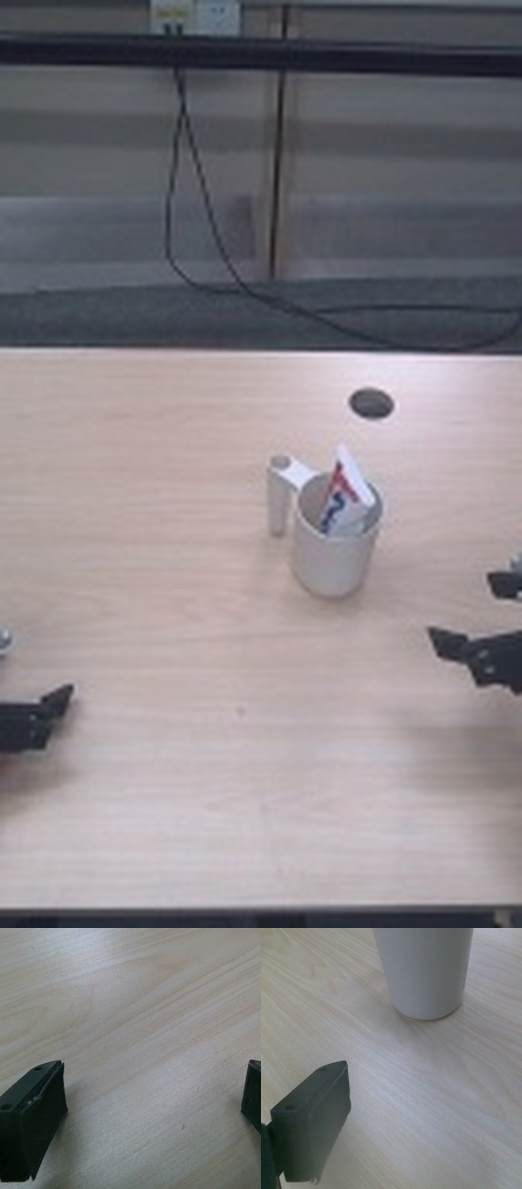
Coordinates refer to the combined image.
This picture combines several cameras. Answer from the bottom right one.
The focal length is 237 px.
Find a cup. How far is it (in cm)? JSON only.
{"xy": [424, 968], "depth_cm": 16.4}
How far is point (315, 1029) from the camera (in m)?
0.222
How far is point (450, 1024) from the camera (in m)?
0.213
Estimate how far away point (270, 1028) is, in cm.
22.7
